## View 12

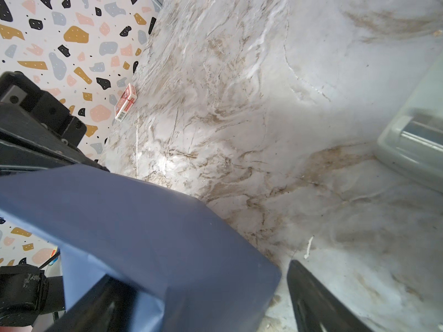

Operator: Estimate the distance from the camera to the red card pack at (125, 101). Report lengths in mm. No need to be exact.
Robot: 492 mm
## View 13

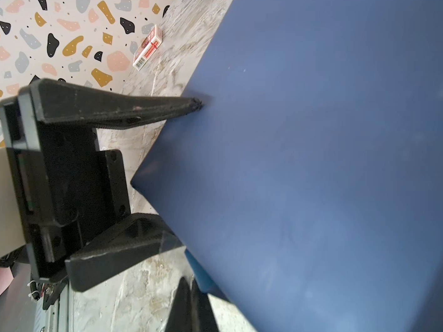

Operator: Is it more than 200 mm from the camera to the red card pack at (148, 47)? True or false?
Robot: True
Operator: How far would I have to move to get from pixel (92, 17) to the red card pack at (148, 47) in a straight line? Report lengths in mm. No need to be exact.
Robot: 204 mm
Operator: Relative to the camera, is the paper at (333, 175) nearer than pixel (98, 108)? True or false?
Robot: True
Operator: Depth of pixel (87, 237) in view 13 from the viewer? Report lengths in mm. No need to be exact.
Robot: 122 mm
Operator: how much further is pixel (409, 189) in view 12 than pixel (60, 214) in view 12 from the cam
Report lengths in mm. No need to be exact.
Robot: 60 mm
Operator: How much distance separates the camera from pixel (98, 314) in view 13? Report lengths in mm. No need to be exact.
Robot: 224 mm
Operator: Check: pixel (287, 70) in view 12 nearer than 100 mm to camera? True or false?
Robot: False
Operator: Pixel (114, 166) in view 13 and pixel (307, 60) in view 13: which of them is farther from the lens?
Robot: Pixel (114, 166) in view 13
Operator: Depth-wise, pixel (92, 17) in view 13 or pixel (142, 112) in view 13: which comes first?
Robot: Pixel (142, 112) in view 13
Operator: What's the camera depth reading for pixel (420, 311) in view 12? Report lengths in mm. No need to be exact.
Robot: 122 mm
